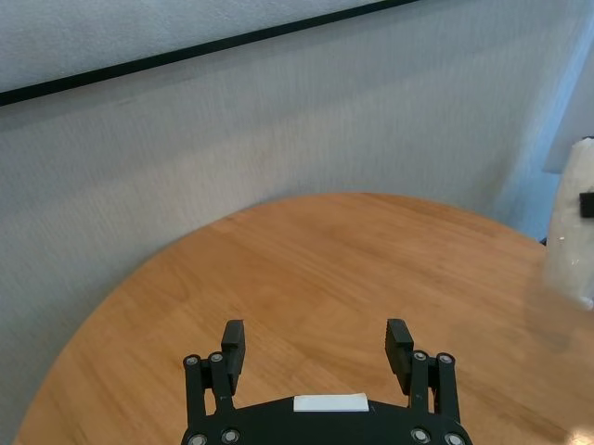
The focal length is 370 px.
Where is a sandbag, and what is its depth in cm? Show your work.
Location: (572, 222)
Opposite edges: (568, 156), (568, 296)
Size in the image = 296 - 156 = 140 px
Physical size ≈ 10.9 cm
Depth = focal length × physical size / size in the image = 370 × 10.9 / 140 = 28.8 cm
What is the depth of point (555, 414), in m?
0.289
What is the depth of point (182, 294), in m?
0.452
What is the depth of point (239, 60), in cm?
47.4
